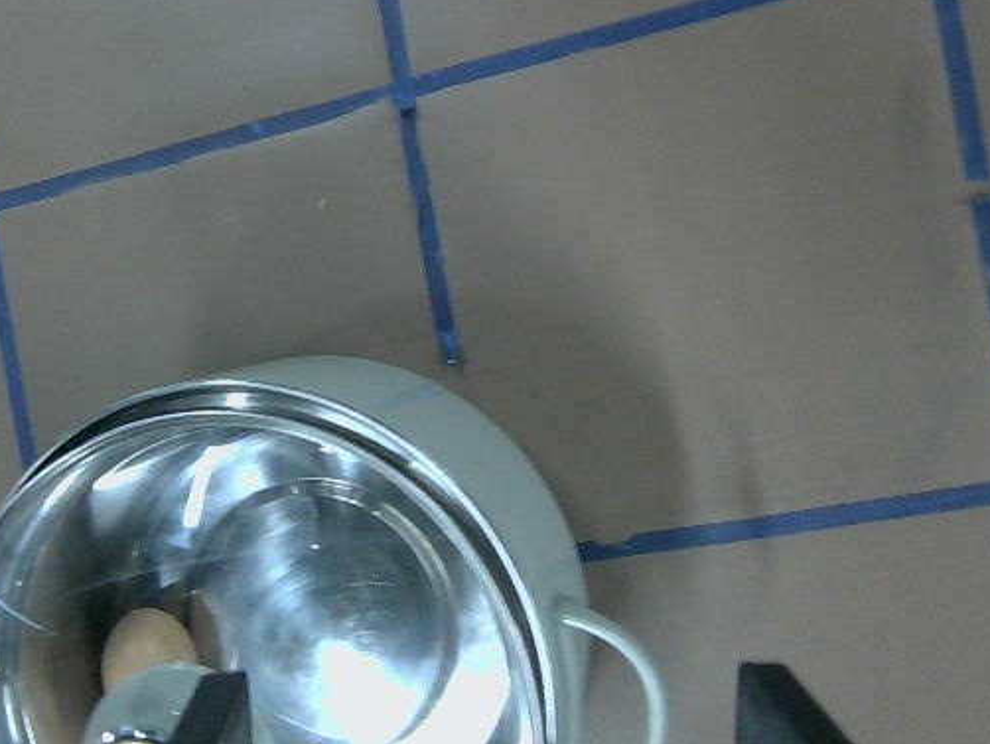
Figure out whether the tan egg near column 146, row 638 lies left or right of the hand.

left

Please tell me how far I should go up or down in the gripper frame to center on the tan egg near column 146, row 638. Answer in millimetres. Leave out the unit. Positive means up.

-91

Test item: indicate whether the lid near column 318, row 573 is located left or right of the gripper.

left

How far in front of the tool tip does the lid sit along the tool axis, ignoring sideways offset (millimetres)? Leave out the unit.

266

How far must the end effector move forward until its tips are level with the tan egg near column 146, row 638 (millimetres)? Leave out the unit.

242

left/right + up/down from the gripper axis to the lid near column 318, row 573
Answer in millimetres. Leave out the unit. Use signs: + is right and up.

-61, -69

